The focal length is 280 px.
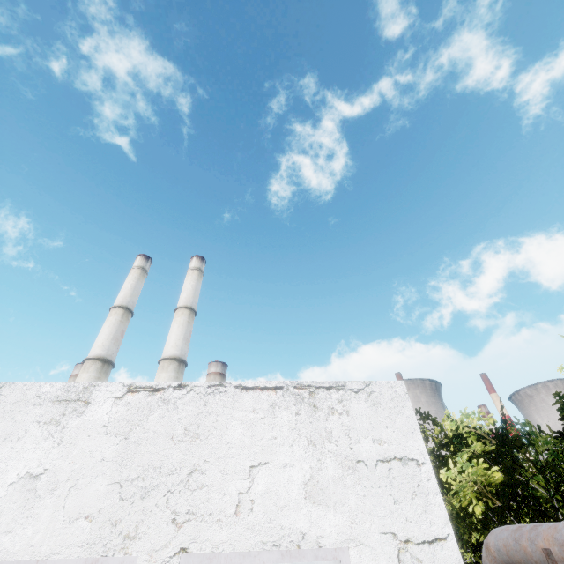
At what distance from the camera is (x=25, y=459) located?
5.19 metres

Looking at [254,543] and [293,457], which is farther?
[293,457]

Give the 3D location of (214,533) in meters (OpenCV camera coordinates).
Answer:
(-1.11, 4.15, 4.65)

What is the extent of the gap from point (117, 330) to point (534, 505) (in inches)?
1262

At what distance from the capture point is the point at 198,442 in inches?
217

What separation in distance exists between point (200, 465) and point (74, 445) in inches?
96.7

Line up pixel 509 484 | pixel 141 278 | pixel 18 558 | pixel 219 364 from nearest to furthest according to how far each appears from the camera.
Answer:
pixel 18 558 → pixel 509 484 → pixel 141 278 → pixel 219 364

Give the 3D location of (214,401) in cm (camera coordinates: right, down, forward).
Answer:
(-145, 257, 607)

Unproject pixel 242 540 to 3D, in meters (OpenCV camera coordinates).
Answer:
(-0.64, 4.23, 4.61)

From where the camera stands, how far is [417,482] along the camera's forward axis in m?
5.28

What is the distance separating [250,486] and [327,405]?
6.94 ft

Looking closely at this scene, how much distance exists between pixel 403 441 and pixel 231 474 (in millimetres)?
3461

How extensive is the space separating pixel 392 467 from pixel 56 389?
710 centimetres

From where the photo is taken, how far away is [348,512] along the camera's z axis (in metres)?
4.93

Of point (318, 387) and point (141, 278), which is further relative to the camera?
point (141, 278)

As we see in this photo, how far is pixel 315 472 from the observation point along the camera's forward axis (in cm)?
530

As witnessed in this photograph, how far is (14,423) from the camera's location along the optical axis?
18.3 feet

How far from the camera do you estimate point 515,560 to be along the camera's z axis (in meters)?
4.38

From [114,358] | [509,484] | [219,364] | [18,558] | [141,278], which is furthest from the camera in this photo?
[219,364]

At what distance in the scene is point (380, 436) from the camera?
578 cm

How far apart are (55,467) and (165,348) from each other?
79.2ft

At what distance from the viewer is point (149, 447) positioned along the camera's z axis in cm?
543
